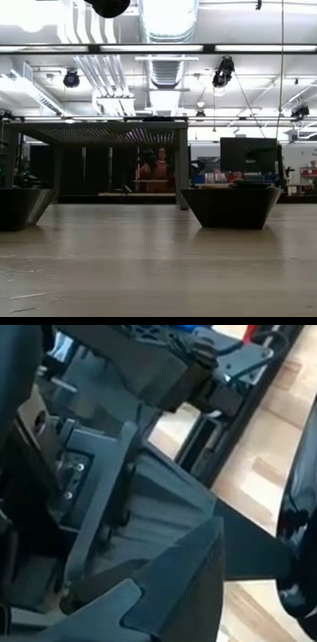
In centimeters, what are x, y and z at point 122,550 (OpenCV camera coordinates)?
(-1.1, 2.2, 16.2)

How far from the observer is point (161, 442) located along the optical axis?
2.340 feet

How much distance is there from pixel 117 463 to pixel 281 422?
0.41 meters

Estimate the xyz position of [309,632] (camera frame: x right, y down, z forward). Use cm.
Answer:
(13.1, 13.2, 38.6)

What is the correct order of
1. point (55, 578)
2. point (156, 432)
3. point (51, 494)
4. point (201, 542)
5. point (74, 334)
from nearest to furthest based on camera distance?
point (201, 542)
point (51, 494)
point (55, 578)
point (74, 334)
point (156, 432)

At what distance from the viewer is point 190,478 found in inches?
6.81

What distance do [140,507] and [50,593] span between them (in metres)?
0.04

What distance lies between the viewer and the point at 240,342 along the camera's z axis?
567mm

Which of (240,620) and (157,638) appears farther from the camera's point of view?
(240,620)

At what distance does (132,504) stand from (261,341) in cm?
46.9

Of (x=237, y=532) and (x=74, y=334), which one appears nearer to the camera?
(x=237, y=532)

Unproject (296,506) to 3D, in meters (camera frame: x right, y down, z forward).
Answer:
(0.051, 0.009, 0.163)

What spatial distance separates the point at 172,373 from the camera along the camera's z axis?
49.3cm

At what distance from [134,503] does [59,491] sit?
0.094 ft

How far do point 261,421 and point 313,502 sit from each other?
423 millimetres

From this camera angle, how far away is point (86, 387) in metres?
2.76

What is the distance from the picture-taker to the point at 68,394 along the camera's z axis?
294.8 cm

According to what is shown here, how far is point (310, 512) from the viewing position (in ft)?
0.50

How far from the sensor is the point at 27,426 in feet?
0.42

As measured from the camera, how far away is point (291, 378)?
1.773 ft

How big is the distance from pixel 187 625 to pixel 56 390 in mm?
2996

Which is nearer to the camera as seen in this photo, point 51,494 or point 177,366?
point 51,494

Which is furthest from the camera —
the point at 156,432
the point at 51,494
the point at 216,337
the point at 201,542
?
the point at 156,432
